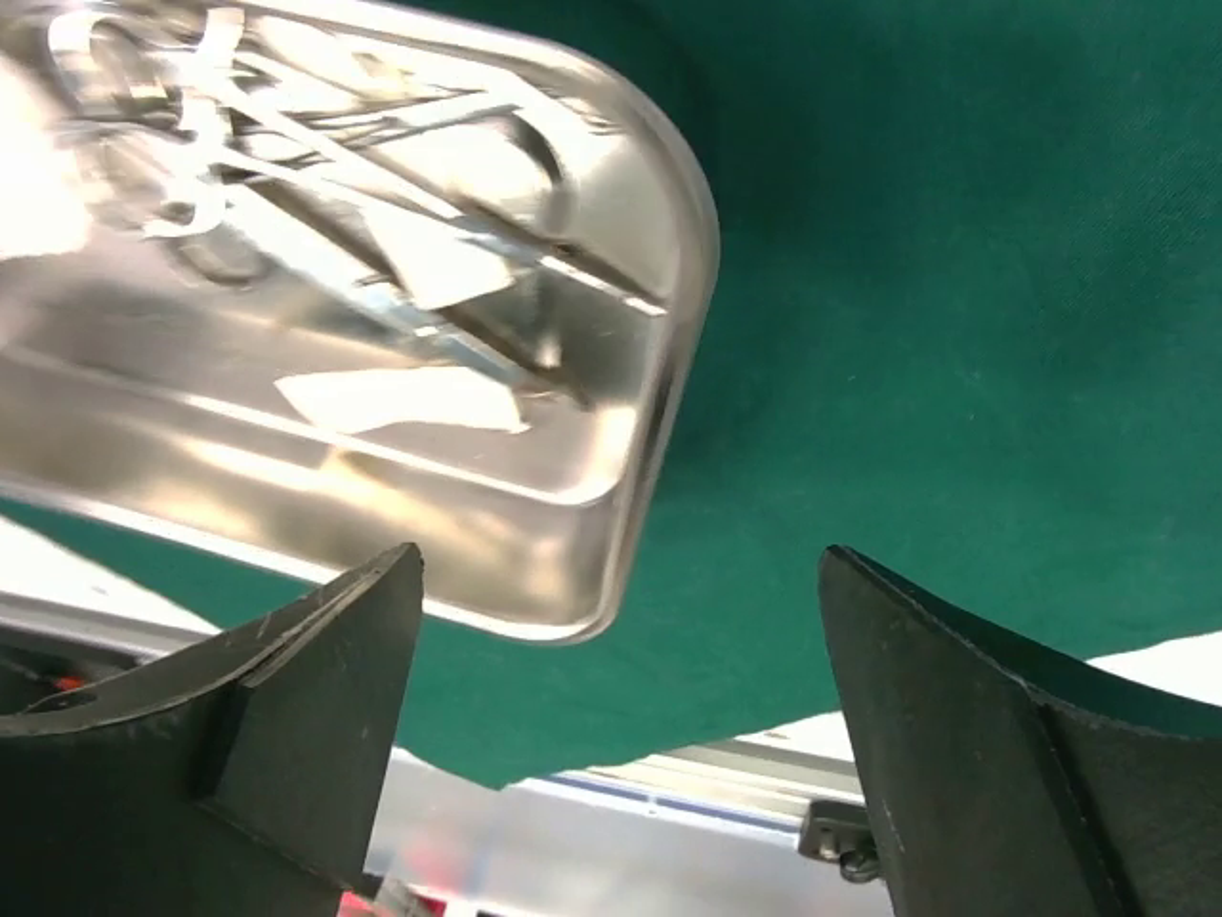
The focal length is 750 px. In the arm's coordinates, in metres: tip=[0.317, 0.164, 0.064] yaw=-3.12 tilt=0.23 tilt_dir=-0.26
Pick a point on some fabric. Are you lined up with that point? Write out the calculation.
Fabric: at (957, 377)
Going straight down, the gripper lands at: (672, 376)
Offset right in the picture ≈ 0.064 m
Offset up in the picture ≈ 0.013 m
Picture right, in the arm's axes = (cos(yaw), sin(yaw)) = (cos(-3.12), sin(-3.12)) = (-1.000, -0.022)
Picture up, in the arm's axes = (-sin(yaw), cos(yaw)) = (0.022, -1.000)
Move = offset right · picture right + offset up · picture up = 0.064 · (-1.000, -0.022) + 0.013 · (0.022, -1.000) = (-0.064, -0.014) m
Target = tip + move = (0.317, 0.164) + (-0.064, -0.014) = (0.253, 0.150) m
Length of the move = √((-0.064)² + (-0.014)²) = 0.066 m
Lined up (within 0.02 m)? 0.066 ≥ 0.02, so no
